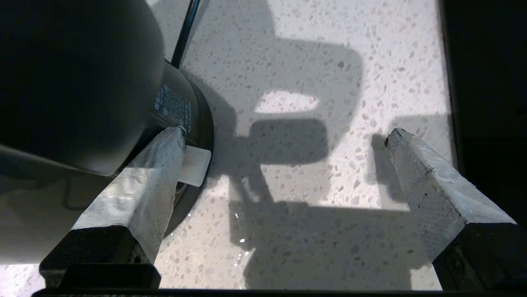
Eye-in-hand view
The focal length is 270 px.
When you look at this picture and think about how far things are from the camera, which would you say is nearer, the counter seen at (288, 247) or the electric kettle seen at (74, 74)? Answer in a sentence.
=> Measured from the camera, the closer of the counter seen at (288, 247) and the electric kettle seen at (74, 74) is the electric kettle.
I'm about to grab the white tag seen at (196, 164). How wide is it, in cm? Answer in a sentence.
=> For the white tag seen at (196, 164), the width is 1.1 centimeters.
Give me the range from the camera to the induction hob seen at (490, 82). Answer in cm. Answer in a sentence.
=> Relative to the camera, the induction hob seen at (490, 82) sits at a depth of 13.4 centimeters.
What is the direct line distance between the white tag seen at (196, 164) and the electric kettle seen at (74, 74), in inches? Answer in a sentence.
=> Measured point to point, the white tag seen at (196, 164) and the electric kettle seen at (74, 74) are 2.5 inches apart.
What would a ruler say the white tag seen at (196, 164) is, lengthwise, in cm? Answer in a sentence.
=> In real life, the white tag seen at (196, 164) is about 1.7 centimeters long.
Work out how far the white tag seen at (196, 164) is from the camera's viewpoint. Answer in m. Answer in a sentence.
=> In this image, the depth of the white tag seen at (196, 164) is roughly 0.120 meters.
